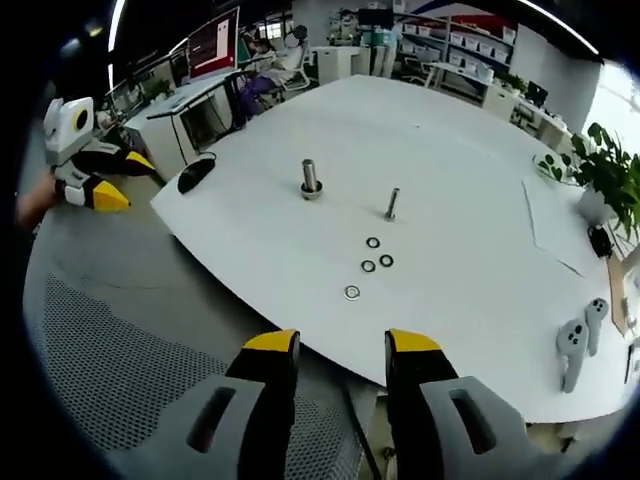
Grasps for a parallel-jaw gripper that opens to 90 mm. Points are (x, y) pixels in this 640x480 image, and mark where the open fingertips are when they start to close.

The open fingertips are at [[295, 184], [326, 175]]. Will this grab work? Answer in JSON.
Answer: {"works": true}

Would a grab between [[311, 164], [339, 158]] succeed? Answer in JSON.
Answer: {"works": false, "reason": "misses"}

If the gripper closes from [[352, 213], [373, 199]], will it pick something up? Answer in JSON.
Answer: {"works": false, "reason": "misses"}

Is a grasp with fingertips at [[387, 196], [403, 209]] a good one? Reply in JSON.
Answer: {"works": true}

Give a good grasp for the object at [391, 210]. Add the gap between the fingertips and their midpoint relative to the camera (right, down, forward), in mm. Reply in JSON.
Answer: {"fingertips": [[380, 204], [404, 206]], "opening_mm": 36, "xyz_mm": [85, -49, 296]}

